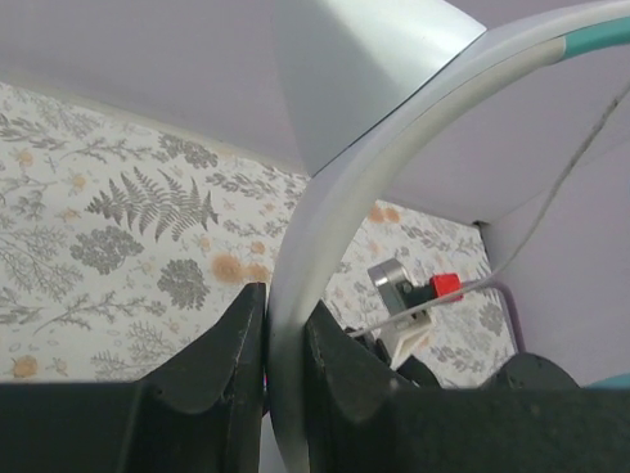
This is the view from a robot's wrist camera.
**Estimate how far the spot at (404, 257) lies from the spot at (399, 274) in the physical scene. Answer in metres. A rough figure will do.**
Going straight from the spot at (399, 274) to the spot at (404, 257) covers 0.45 metres.

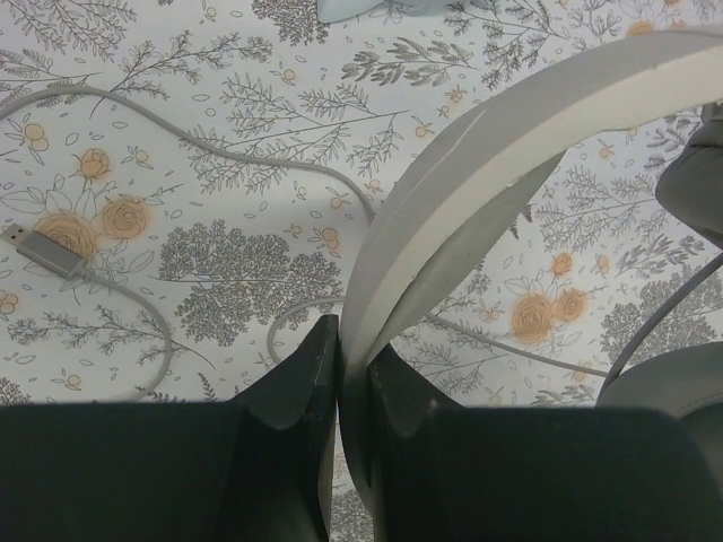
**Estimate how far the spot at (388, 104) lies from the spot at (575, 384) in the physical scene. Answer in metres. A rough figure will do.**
Going straight from the spot at (575, 384) to the spot at (388, 104) covers 0.30 metres.

